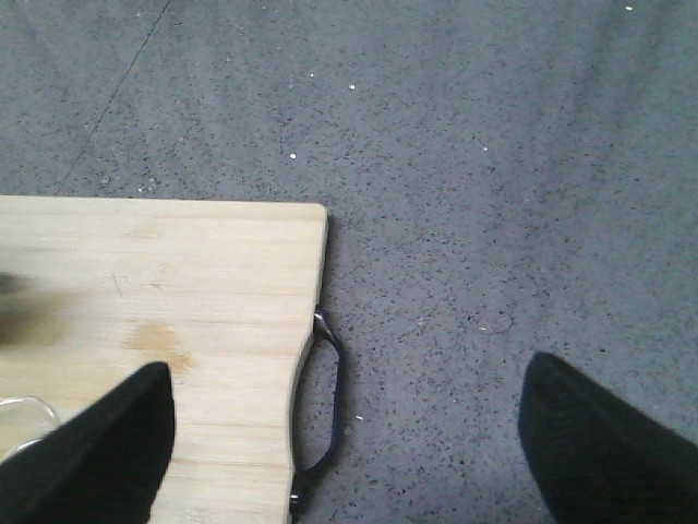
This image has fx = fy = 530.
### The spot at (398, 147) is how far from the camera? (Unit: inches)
17.0 inches

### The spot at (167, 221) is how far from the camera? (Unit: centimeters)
36.8 centimeters

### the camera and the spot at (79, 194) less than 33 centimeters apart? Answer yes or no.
no

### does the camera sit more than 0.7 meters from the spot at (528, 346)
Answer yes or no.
no

